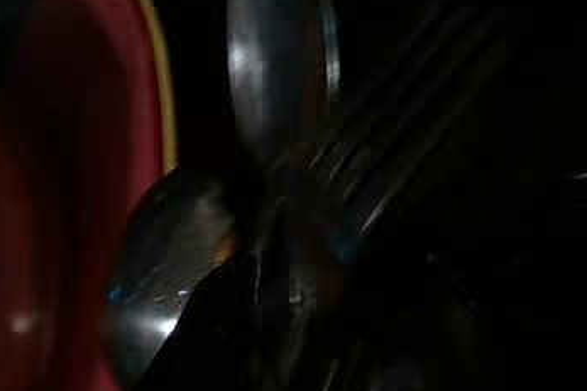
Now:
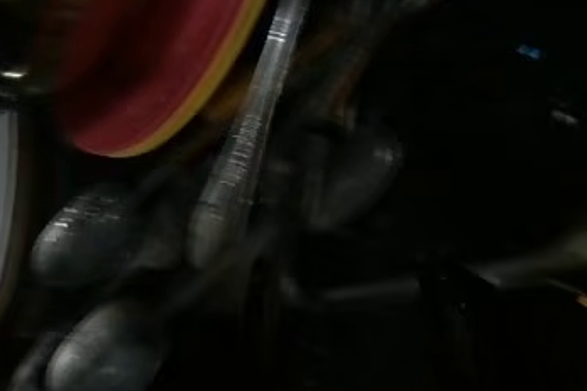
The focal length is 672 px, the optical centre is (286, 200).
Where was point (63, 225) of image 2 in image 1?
out of view
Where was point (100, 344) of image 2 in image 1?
out of view
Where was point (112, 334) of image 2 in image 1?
out of view
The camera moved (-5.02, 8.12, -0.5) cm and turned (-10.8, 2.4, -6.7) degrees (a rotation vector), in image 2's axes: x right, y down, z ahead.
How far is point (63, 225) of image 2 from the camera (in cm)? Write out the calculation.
Match in image 1: out of view, so can't triangulate
Depth ≈ 30.6 cm
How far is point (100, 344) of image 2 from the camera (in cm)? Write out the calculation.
Match in image 1: out of view, so can't triangulate
Depth ≈ 27.1 cm
